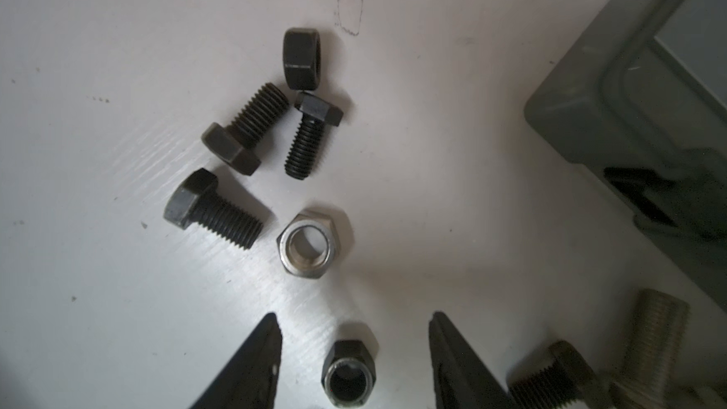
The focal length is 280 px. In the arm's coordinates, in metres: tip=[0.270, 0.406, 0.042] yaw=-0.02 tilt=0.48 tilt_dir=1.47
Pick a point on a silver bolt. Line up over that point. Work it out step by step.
Silver bolt: pixel (653, 341)
Spot straight below the gripper: (347, 292)
Gap right in the picture: about 0.132 m
Gap up in the picture: about -0.014 m
Picture right, in the arm's axes = (cos(yaw), sin(yaw)) = (cos(-0.02), sin(-0.02)) = (1.000, -0.020)
Picture up, in the arm's axes = (-sin(yaw), cos(yaw)) = (0.020, 1.000)
Move = gap right * picture right + gap up * picture up = 0.132 * (1.000, -0.020) + (-0.014) * (0.020, 1.000) = (0.132, -0.017) m
Goal = tip + move = (0.270, 0.406) + (0.132, -0.017) = (0.402, 0.389) m
Length of the move = sqrt(0.132^2 + (-0.017)^2) = 0.133 m
Lined up before the move (within 0.02 m)? 0.133 >= 0.02, so no
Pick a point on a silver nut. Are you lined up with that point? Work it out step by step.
Silver nut: pixel (307, 243)
Spot straight below the gripper: (347, 292)
Gap right in the picture: about -0.018 m
Gap up in the picture: about 0.023 m
Picture right, in the arm's axes = (cos(yaw), sin(yaw)) = (cos(-0.02), sin(-0.02)) = (1.000, -0.020)
Picture up, in the arm's axes = (-sin(yaw), cos(yaw)) = (0.020, 1.000)
Move = gap right * picture right + gap up * picture up = -0.018 * (1.000, -0.020) + 0.023 * (0.020, 1.000) = (-0.018, 0.023) m
Goal = tip + move = (0.270, 0.406) + (-0.018, 0.023) = (0.252, 0.429) m
Length of the move = sqrt((-0.018)^2 + 0.023^2) = 0.029 m
Lined up (within 0.02 m)? 0.029 >= 0.02, so no
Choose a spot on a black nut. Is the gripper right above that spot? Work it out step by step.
Black nut: pixel (348, 373)
Spot straight below the gripper: (347, 292)
Gap right in the picture: about 0.001 m
Gap up in the picture: about -0.029 m
Picture right, in the arm's axes = (cos(yaw), sin(yaw)) = (cos(-0.02), sin(-0.02)) = (1.000, -0.020)
Picture up, in the arm's axes = (-sin(yaw), cos(yaw)) = (0.020, 1.000)
Move = gap right * picture right + gap up * picture up = 0.001 * (1.000, -0.020) + (-0.029) * (0.020, 1.000) = (0.000, -0.029) m
Goal = tip + move = (0.270, 0.406) + (0.000, -0.029) = (0.270, 0.377) m
Length of the move = sqrt(0.000^2 + (-0.029)^2) = 0.029 m
Lined up (within 0.02 m)? 0.029 >= 0.02, so no
